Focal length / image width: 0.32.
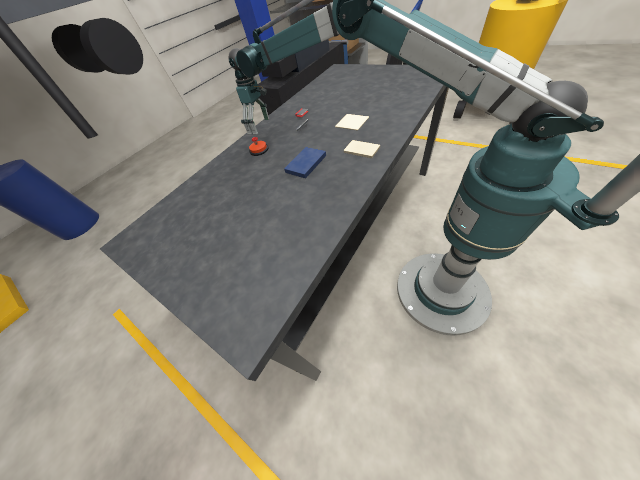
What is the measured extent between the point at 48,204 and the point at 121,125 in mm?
1746

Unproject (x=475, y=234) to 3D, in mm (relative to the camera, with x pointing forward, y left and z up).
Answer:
(844, -585, 21)

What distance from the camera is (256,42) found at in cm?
98.8

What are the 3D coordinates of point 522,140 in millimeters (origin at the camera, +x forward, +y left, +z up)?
(607, -548, 269)

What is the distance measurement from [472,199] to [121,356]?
2357mm

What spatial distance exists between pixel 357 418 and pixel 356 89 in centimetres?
207.7

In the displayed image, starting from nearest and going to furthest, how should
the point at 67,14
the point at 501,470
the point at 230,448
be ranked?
the point at 501,470
the point at 230,448
the point at 67,14

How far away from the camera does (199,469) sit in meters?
1.186

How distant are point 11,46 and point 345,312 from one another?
273.5cm

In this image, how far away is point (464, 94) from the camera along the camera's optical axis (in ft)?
2.018

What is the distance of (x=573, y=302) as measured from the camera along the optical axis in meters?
1.352

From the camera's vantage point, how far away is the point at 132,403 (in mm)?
1429

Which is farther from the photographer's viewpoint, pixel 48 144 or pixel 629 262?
pixel 48 144

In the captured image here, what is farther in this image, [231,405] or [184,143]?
[184,143]

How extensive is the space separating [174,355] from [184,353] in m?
0.074

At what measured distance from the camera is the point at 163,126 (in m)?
3.793

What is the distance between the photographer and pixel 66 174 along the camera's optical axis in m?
3.055

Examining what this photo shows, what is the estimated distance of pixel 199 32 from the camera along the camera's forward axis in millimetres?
3700

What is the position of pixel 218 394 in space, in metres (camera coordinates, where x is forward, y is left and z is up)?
(1.378, 0.624, -0.949)

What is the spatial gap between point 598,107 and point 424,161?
210.1 centimetres

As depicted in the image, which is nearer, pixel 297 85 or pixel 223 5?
pixel 297 85

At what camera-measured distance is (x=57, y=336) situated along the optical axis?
1.817m

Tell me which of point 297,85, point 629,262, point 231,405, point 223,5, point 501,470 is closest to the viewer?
point 501,470
